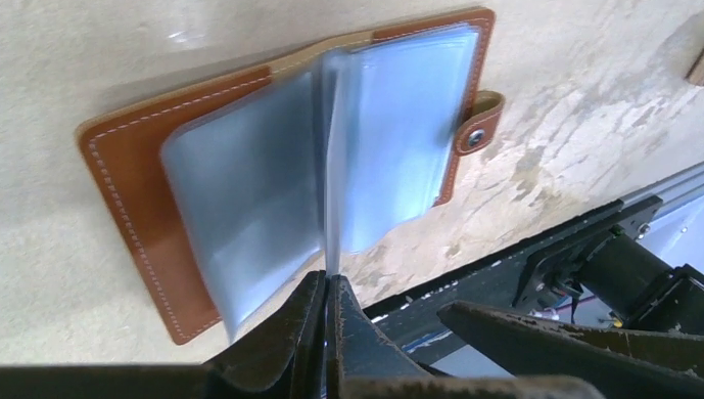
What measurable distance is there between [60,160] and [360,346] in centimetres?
10.6

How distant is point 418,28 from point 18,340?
189mm

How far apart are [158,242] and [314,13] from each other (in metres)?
0.098

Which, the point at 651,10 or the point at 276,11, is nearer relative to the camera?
the point at 276,11

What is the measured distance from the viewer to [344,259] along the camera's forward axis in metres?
0.238

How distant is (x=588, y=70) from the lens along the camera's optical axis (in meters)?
0.251

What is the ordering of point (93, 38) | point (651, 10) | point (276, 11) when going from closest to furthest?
point (93, 38) < point (276, 11) < point (651, 10)

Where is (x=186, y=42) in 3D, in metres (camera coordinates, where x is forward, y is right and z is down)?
(0.128, -0.048, -0.045)

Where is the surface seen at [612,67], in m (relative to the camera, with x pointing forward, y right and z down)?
(0.264, 0.157, -0.080)

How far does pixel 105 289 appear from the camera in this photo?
0.544 ft

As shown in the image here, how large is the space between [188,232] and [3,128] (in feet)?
0.214

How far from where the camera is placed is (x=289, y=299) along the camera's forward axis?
11.3cm

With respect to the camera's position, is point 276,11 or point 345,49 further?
point 345,49

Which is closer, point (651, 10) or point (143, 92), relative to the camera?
point (143, 92)

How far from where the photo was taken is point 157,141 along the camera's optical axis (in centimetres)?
13.8

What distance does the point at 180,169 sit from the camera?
0.145 m

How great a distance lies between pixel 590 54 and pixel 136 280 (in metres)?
0.254

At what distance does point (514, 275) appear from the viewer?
0.382 meters

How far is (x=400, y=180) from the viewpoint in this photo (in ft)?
0.693

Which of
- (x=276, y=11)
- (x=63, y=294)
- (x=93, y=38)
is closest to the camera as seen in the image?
(x=93, y=38)

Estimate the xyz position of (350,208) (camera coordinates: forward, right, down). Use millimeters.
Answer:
(203, -1, 4)

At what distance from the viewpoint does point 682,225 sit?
1.974ft

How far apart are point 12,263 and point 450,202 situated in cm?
20.7
